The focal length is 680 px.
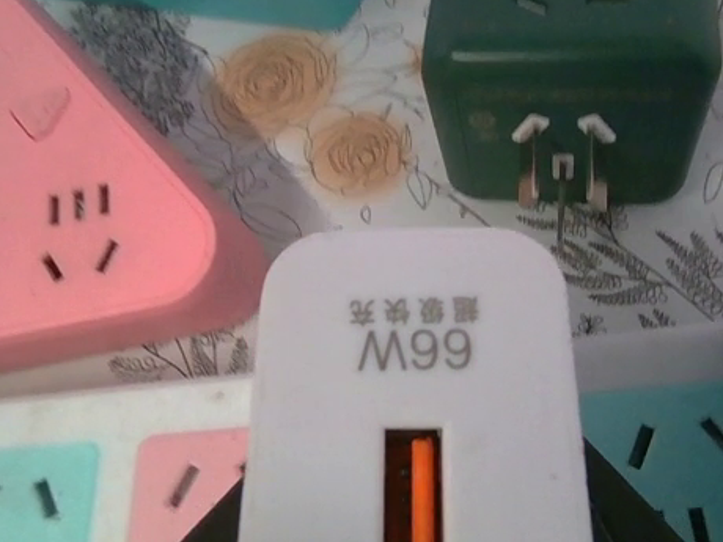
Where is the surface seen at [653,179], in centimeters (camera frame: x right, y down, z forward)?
(6.7, -2.1, 14.8)

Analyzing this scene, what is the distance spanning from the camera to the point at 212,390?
13.8 cm

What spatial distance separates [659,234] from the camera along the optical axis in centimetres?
15.8

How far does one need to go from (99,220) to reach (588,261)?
11.5 cm

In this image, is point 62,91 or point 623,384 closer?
point 623,384

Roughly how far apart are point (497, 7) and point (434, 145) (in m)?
0.06

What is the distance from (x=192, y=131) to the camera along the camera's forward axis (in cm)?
20.9

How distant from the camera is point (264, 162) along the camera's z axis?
197 mm

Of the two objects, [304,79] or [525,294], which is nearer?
[525,294]

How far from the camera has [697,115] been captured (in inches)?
4.95

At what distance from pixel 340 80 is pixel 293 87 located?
0.049ft

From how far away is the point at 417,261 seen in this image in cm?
6.3

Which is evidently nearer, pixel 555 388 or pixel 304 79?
pixel 555 388

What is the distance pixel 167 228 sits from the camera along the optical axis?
0.15 m

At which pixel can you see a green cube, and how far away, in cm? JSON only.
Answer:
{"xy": [574, 29], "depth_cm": 11.9}

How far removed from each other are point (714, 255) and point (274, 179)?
11.8cm

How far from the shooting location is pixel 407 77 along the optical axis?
0.20 metres

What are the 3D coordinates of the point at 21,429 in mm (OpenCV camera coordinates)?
(-69, 32, 145)

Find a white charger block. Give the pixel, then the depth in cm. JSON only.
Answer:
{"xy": [415, 421], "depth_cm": 5.8}
